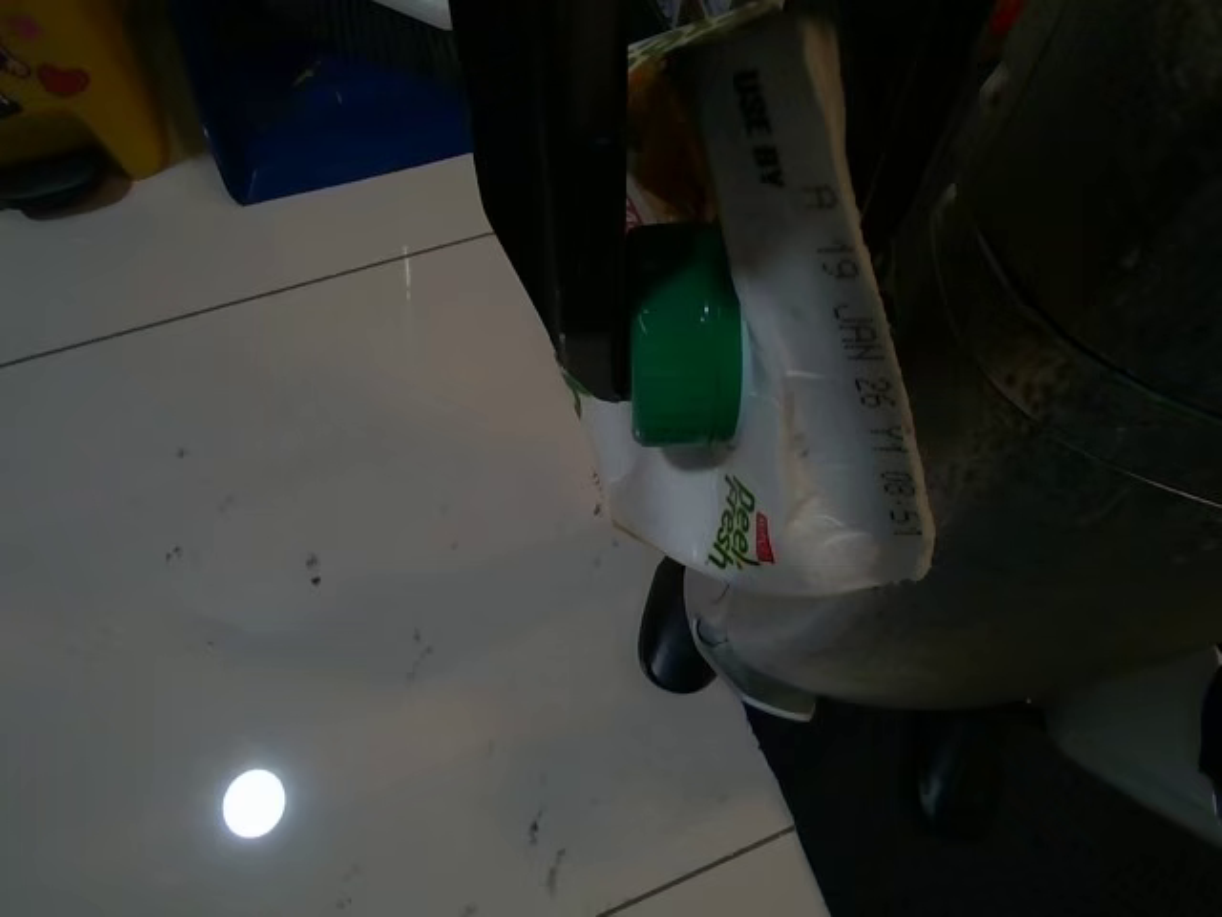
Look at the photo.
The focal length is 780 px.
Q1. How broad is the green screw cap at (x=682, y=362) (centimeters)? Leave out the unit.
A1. 1.2

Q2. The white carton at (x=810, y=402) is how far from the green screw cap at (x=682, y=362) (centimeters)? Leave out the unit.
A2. 1.4

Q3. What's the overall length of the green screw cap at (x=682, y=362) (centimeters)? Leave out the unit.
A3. 2.5

